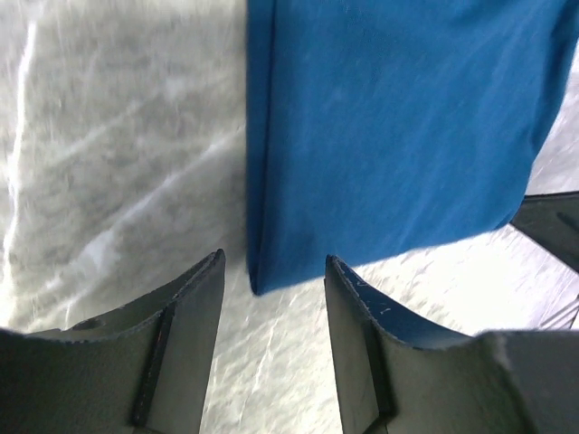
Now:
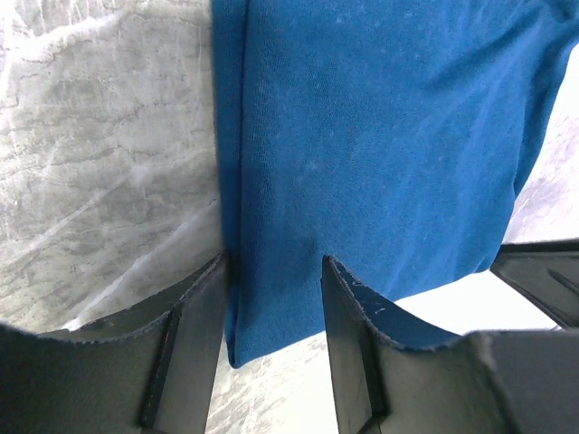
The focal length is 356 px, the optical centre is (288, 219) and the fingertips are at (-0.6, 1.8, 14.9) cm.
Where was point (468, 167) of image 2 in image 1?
[487, 116]
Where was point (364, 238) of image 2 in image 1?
[383, 178]
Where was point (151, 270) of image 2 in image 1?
[180, 190]
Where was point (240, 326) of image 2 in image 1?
[262, 254]
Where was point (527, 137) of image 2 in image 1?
[546, 94]
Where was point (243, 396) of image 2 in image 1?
[261, 334]
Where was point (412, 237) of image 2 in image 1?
[429, 184]
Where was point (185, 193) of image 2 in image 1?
[215, 115]
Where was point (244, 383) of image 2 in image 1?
[262, 321]
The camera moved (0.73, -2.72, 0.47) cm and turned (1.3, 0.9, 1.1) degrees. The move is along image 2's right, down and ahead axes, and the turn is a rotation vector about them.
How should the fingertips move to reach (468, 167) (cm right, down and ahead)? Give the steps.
Match in image 1: (487, 116)
Lens distortion: small
With the camera's turn undone = (487, 116) rotated by (-1.3, -0.9, -1.1) degrees = (477, 122)
Parallax in y = 122 - 167 = -45 px
Pixels from centre = 122 - 219 = -97 px
Depth = (focal length × move down - pixels from centre × move ahead) / parallax = (356 × (-2.72) - (-97) × 0.47) / (-45) = (-968.32 - (-45.59)) / (-45) = -922.73 / (-45) = 20.5 cm
Right of the camera = (x - centre x) × depth / focal length = (468 - 288) × 20.5 / 356 = 10.4 cm
Down from the camera = (y - centre y) × depth / focal length = (167 - 219) × 20.5 / 356 = -3.0 cm
From the fingertips = (right, down, depth) - fingertips = (10.4, -3.0, 20.5) - (-0.6, 1.8, 14.9) = (11.0, -4.8, 5.6) cm
Is that point where the fingertips would close? no
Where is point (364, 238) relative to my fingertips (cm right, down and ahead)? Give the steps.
Match in image 1: (383, 178)
Lens distortion: small
With the camera's turn undone = (383, 178) rotated by (-1.3, -0.9, -1.1) degrees = (376, 185)
Parallax in y = 185 - 238 = -53 px
Pixels from centre = 185 - 219 = -34 px
Depth = (focal length × move down - pixels from centre × move ahead) / parallax = (356 × (-2.72) - (-34) × 0.47) / (-53) = (-968.32 - (-15.98)) / (-53) = -952.34 / (-53) = 18.0 cm
Right of the camera = (x - centre x) × depth / focal length = (364 - 288) × 18.0 / 356 = 3.8 cm
Down from the camera = (y - centre y) × depth / focal length = (238 - 219) × 18.0 / 356 = 1.0 cm
From the fingertips = (right, down, depth) - fingertips = (3.8, 1.0, 18.0) - (-0.6, 1.8, 14.9) = (4.4, -0.8, 3.1) cm
Is that point where the fingertips would close? no
